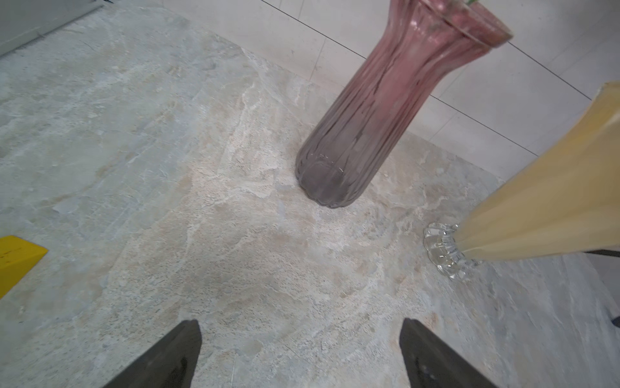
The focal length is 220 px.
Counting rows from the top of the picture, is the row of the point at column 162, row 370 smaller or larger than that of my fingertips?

The row number is larger for the point at column 162, row 370.

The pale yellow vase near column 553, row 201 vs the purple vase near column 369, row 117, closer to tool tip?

The purple vase is closer.

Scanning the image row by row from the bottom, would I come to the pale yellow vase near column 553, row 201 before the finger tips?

No.

